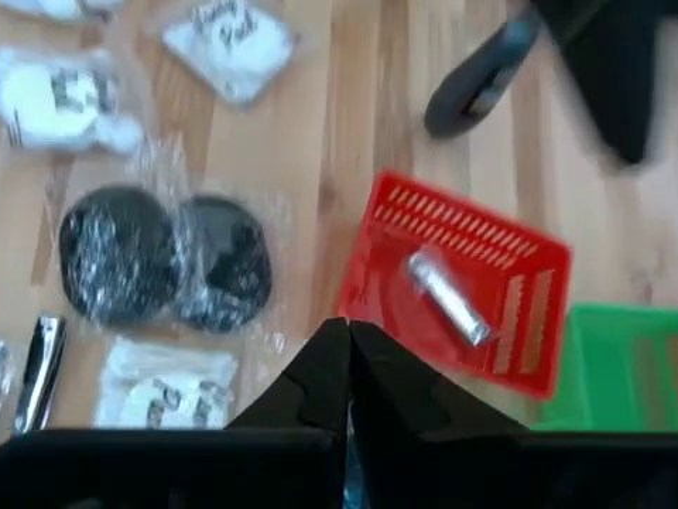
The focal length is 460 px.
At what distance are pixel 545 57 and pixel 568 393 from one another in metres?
0.325

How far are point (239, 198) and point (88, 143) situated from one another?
4.30 inches

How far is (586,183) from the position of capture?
1.431 ft

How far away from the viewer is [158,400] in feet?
0.851

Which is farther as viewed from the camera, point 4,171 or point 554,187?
point 554,187

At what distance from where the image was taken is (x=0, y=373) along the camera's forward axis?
0.853ft

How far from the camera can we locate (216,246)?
0.308 meters

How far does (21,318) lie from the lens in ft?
0.890

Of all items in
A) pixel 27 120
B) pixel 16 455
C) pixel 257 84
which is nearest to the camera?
pixel 16 455

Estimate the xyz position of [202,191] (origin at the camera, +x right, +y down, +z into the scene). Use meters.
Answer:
(-0.099, -0.045, 0.326)

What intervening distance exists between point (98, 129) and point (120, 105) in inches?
1.06

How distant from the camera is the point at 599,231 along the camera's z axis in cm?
42.5

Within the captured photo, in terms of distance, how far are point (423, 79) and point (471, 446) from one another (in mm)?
412

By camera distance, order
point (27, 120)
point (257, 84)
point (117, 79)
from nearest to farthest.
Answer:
point (27, 120), point (117, 79), point (257, 84)

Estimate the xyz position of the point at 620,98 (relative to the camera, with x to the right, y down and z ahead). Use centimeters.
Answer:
(6.3, -3.5, 10.7)

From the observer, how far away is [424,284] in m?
0.349

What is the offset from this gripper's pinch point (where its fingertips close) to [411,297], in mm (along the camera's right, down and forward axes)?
(52, 13, 241)

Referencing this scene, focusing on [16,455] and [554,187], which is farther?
[554,187]

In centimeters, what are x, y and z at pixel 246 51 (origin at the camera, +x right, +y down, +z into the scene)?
(-7.2, -15.7, 35.1)

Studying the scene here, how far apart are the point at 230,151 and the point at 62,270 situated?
0.471 feet

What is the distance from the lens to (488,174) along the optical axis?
0.407 metres

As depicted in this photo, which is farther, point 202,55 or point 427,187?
point 202,55

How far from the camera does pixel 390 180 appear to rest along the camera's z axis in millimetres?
312

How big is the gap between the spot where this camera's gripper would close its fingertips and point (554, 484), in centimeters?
7.4

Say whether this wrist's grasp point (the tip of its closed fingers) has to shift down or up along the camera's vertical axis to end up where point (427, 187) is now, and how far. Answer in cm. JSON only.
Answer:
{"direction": "up", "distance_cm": 6.4}

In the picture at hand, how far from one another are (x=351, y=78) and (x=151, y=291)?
24.2 centimetres

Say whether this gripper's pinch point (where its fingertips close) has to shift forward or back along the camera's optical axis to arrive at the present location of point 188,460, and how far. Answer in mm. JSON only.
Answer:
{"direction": "back", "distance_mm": 75}
